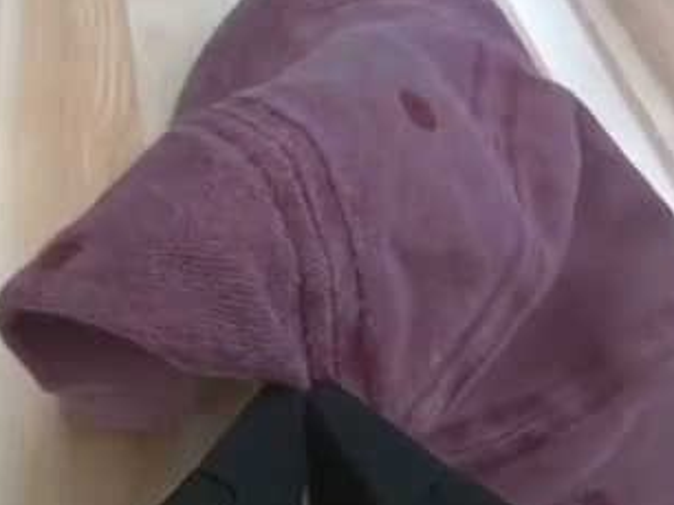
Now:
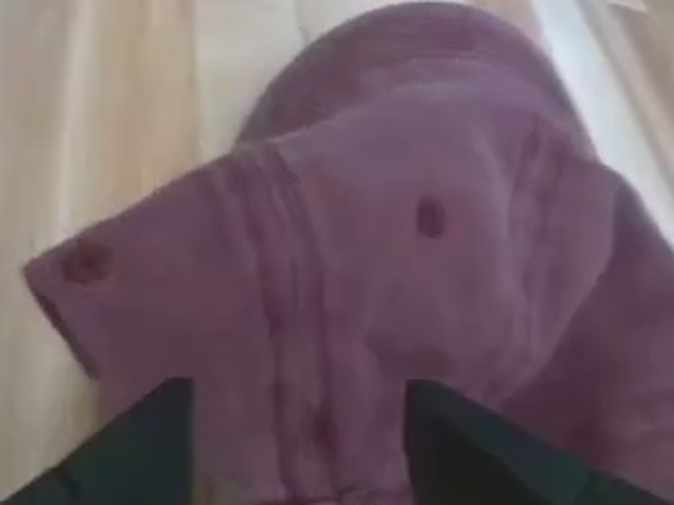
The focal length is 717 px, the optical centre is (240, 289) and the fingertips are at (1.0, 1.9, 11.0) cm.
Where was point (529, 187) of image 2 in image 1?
[487, 111]
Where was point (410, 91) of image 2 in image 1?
[354, 33]
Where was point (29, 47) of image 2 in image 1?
out of view
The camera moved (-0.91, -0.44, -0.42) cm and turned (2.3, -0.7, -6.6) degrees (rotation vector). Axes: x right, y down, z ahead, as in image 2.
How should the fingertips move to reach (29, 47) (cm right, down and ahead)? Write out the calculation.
Match in image 1: out of view, so can't triangulate
Depth ≈ 23.4 cm
Right of the camera = (x − centre x) × depth / focal length = (29 − 240) × 23.4 / 717 = -6.9 cm
Down from the camera = (y − centre y) × depth / focal length = (47 − 289) × 23.4 / 717 = -7.9 cm
Offset = (right, down, depth) − fingertips = (-6.9, -7.9, 23.4) − (1.0, 1.9, 11.0) = (-7.9, -9.8, 12.4) cm
Is that point where the fingertips would close? no
